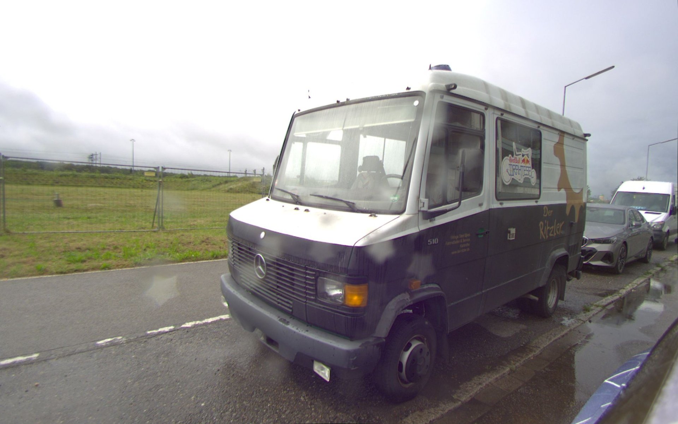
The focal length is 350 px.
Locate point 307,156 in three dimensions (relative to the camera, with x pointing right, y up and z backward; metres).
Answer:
(-0.32, 0.58, -4.13)

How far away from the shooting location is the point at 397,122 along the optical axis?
284cm

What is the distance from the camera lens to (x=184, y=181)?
10.9 metres

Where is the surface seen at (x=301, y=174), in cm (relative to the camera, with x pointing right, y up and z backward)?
(-40, 39, -421)

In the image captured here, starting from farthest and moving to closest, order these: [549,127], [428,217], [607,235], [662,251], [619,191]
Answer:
1. [619,191]
2. [662,251]
3. [607,235]
4. [549,127]
5. [428,217]

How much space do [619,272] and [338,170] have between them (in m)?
7.16

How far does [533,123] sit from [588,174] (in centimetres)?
219

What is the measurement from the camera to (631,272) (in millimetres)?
7837

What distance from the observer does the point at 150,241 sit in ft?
27.0

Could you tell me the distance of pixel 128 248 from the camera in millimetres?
7245

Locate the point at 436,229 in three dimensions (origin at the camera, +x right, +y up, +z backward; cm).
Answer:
(77, -15, -264)

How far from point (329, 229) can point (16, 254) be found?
6777 mm

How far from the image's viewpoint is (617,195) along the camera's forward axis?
571 inches

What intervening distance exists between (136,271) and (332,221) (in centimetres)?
456

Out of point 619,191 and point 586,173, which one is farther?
point 619,191

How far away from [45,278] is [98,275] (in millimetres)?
640

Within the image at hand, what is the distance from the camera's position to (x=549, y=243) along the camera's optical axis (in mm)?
4336

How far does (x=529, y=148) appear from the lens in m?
3.86

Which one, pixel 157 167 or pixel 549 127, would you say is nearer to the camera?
pixel 549 127

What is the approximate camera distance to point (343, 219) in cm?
262

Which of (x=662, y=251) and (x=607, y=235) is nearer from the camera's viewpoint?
(x=607, y=235)

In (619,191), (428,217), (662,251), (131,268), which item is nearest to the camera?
(428,217)

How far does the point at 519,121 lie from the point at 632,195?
56.3ft
